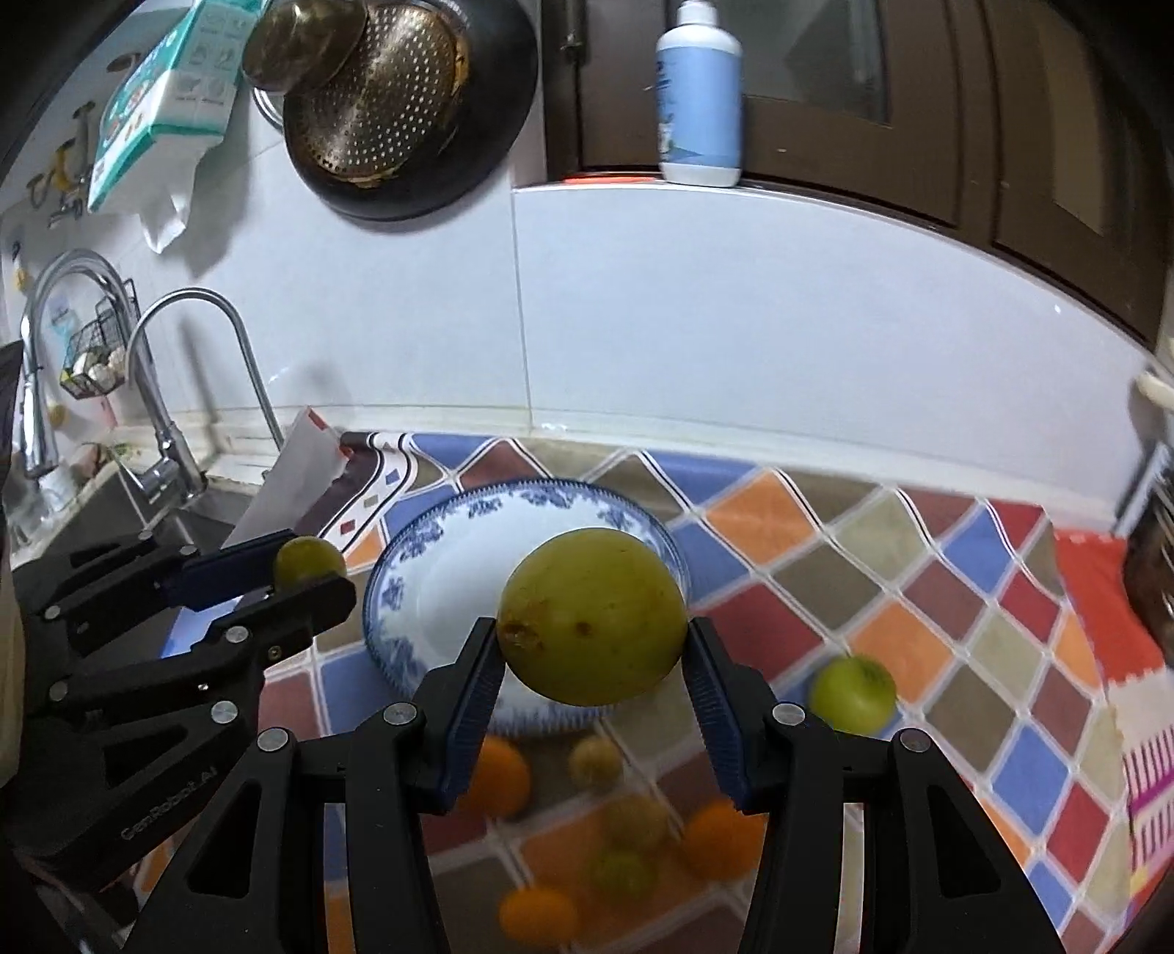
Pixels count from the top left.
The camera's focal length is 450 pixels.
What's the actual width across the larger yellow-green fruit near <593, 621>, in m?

About 0.046 metres, judging by the image.

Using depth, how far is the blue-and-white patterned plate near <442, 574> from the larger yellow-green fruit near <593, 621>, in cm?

approx 23.4 centimetres

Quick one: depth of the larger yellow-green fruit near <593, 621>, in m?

Its depth is about 0.099 metres.

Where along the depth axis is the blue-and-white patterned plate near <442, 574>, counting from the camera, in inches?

The depth is 12.0 inches.

